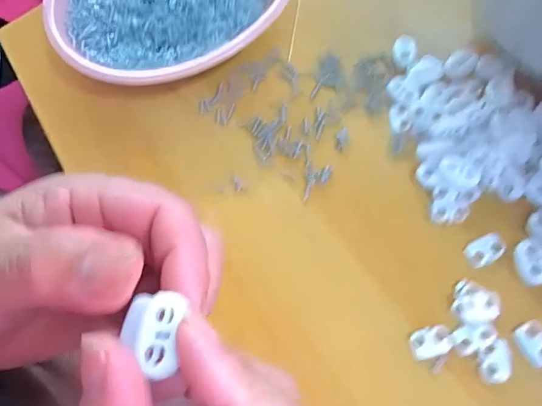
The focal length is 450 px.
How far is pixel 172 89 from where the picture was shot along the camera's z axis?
321mm

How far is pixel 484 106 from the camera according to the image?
26.0 cm

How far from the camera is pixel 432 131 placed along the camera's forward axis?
0.260 meters

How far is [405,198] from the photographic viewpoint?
10.05 inches

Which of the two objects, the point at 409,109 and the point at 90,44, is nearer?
the point at 409,109

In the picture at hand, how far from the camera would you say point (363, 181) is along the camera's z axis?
0.266 metres

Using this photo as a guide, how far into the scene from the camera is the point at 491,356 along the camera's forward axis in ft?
0.698

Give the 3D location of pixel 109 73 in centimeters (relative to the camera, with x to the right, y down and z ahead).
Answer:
(-10.6, -8.5, 29.3)

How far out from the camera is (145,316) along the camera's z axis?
123 mm

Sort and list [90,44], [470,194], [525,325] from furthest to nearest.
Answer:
1. [90,44]
2. [470,194]
3. [525,325]

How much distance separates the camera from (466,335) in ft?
0.715

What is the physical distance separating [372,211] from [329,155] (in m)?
0.044

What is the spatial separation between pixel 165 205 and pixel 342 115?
171 millimetres

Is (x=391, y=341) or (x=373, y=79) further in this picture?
(x=373, y=79)

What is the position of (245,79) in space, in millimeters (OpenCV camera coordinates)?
(-17, -85, 309)

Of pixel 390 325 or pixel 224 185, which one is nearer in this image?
pixel 390 325

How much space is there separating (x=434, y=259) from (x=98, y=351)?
0.183 metres

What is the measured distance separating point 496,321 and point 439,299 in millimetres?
28

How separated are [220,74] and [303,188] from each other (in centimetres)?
11.0

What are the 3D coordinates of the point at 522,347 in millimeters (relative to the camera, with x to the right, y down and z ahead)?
(119, 68, 213)

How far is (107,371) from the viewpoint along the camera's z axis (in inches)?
4.33

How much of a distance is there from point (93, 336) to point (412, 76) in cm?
24.3

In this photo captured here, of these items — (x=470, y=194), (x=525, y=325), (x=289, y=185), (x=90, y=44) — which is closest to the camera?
(x=525, y=325)
